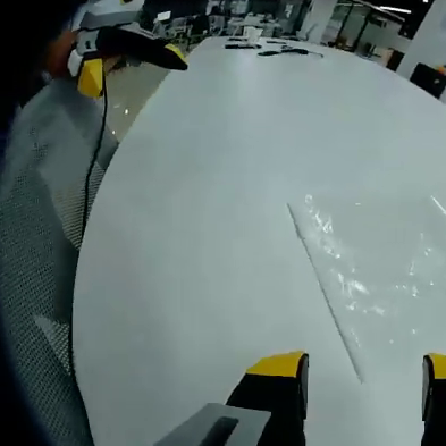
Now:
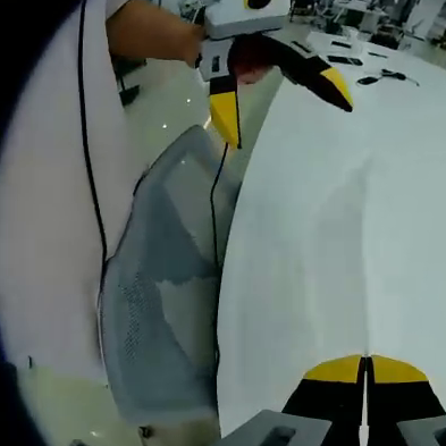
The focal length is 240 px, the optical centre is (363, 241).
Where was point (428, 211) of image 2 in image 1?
[371, 136]
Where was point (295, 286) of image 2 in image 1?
[187, 247]
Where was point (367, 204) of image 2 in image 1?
[288, 132]
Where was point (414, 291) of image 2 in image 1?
[396, 218]
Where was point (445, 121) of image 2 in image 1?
[359, 77]
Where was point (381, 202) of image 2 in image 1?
[308, 129]
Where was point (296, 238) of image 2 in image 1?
[187, 180]
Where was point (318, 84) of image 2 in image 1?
moved
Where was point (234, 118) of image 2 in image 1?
moved
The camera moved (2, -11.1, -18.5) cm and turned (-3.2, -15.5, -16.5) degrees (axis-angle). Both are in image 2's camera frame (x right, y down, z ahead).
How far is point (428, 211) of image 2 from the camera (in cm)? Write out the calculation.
Same point in image 1: (371, 136)
Lens distortion: too large to triangulate
Depth ≈ 54.4 cm
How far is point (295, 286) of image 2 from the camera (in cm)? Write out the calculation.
Same point in image 1: (187, 247)
Lens distortion: too large to triangulate
Depth ≈ 37.1 cm
